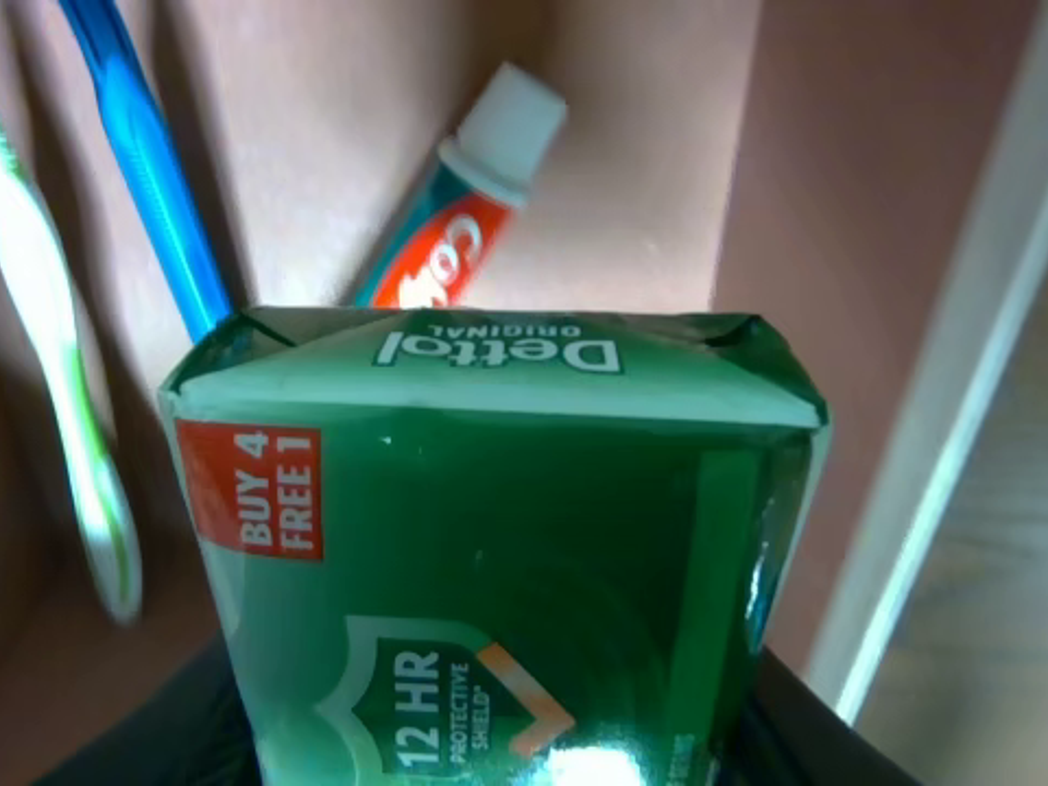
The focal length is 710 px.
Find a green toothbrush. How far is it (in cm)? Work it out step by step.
Pixel: (18, 217)
Edge pixels: (17, 312), (71, 295)
Apparent size = √((71 − 17)² + (312 − 295)²) = 57 px
Actual size ≈ 1.2 cm
Depth = focal length × actual size / apparent size = 710 × 1.2 / 57 = 14.9 cm
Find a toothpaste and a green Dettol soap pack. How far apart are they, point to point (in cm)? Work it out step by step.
Toothpaste: at (474, 193), depth ≈ 16.1 cm
Green Dettol soap pack: at (498, 490), depth ≈ 5.5 cm
Offset in the image plane ≈ 5.3 cm
Depth offset = 16.1 − 5.5 = 10.6 cm
Distance = √(offset in the image plane² + depth offset²) = √(5.3² + 10.6²) = 11.9 cm
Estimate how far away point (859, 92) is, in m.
0.12
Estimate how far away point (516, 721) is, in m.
0.06
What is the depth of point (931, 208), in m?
0.10
